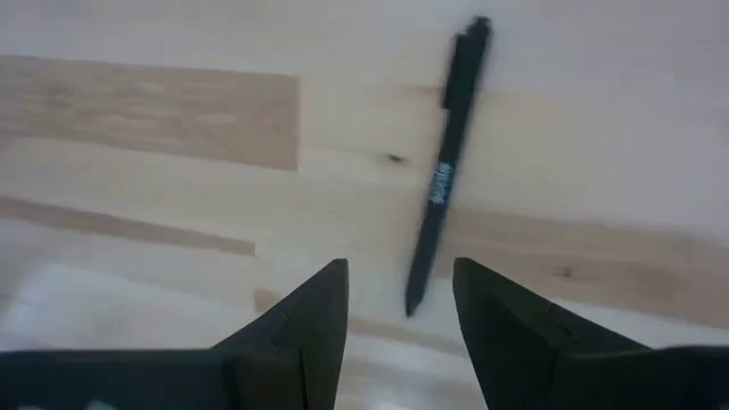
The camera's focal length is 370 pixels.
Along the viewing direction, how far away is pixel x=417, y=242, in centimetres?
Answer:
~18.1cm
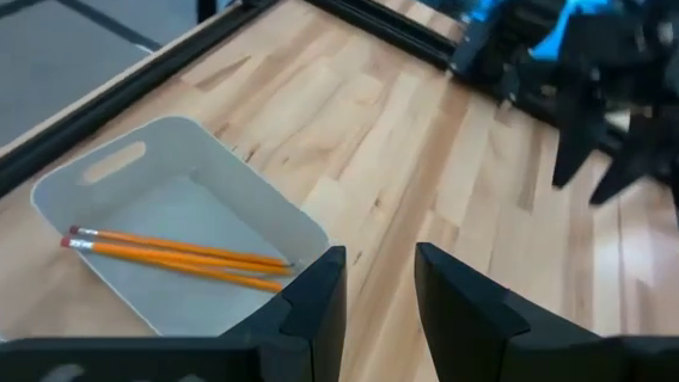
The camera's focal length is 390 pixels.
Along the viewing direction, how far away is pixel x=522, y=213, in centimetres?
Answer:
~50.6cm
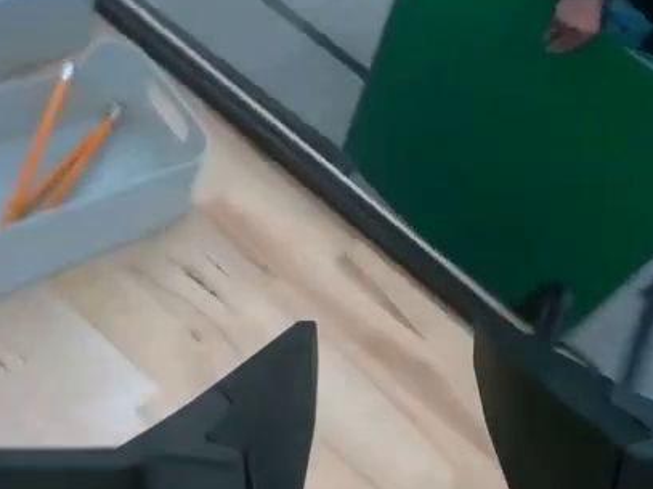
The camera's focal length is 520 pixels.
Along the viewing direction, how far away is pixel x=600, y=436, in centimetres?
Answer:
~6.1cm
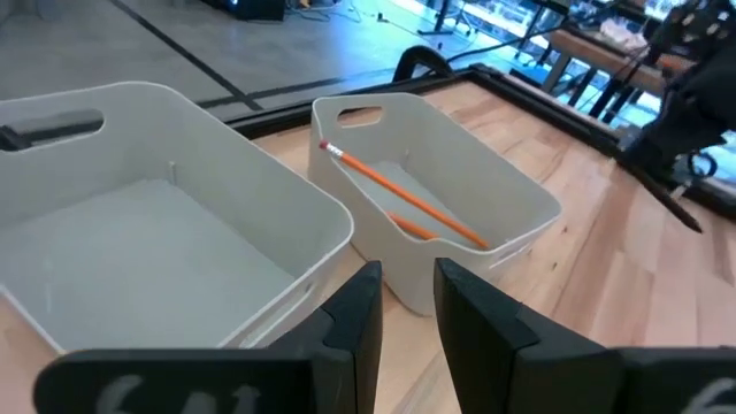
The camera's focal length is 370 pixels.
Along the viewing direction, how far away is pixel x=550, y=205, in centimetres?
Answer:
~30.4cm
